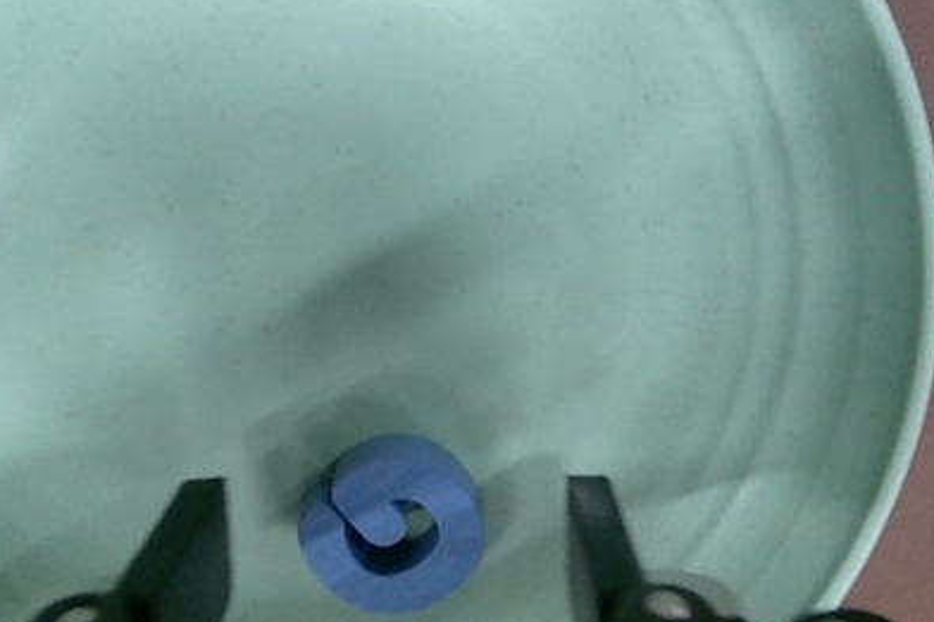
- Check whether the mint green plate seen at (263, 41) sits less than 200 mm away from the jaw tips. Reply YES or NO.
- YES
